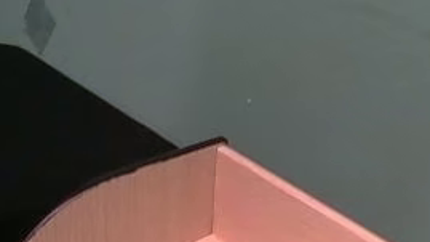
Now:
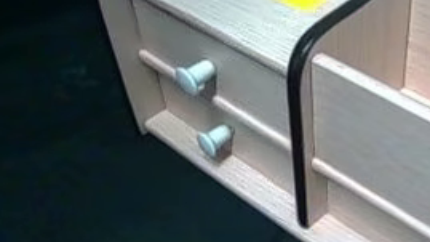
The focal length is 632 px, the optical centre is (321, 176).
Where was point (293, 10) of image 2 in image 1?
out of view
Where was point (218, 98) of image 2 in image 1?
out of view
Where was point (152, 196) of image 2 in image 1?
out of view
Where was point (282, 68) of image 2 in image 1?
out of view
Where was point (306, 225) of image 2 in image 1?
out of view
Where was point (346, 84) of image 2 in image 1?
out of view
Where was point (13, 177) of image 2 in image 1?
out of view
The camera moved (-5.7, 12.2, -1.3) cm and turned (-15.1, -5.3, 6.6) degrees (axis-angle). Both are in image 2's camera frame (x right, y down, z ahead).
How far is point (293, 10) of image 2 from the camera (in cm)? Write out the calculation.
Same point in image 1: out of view, so can't triangulate
Estimated depth ~ 24.2 cm
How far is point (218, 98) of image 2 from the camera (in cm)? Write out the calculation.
Same point in image 1: out of view, so can't triangulate
Estimated depth ~ 26.6 cm
